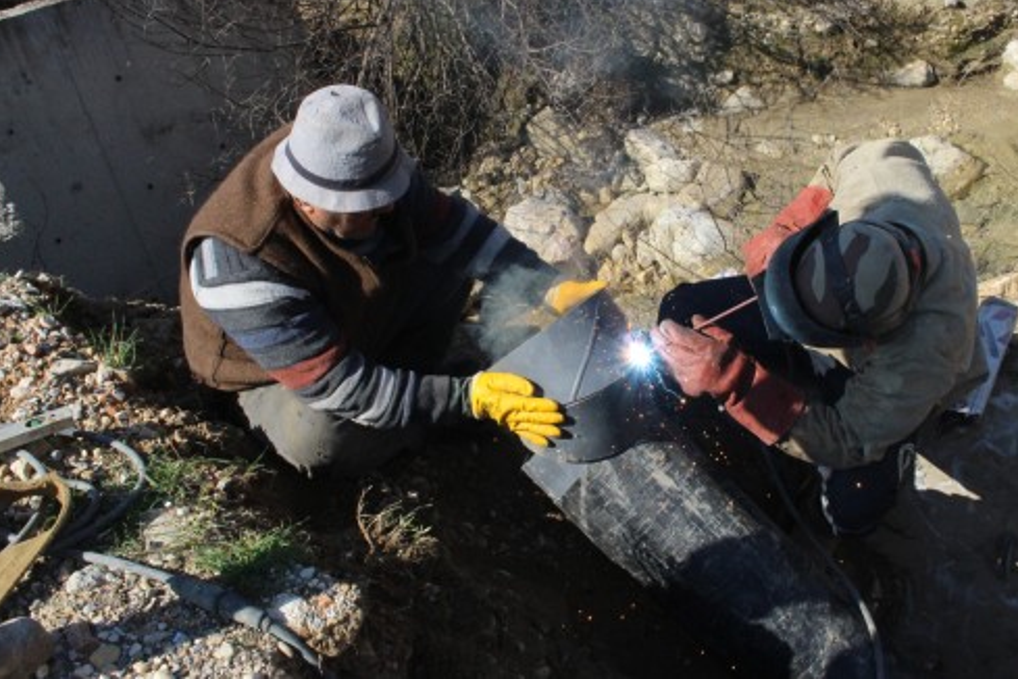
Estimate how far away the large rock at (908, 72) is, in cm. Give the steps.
Endpoints: (880, 78), (937, 75)
Real span ~ 33.6 cm
Apparent span = sqrt((937 - 880)**2 + (78 - 75)**2) = 57 px
Focal length ~ 1050 px
Depth = focal length * real span / apparent span = 1050 * 33.6 / 57 = 618.9 cm
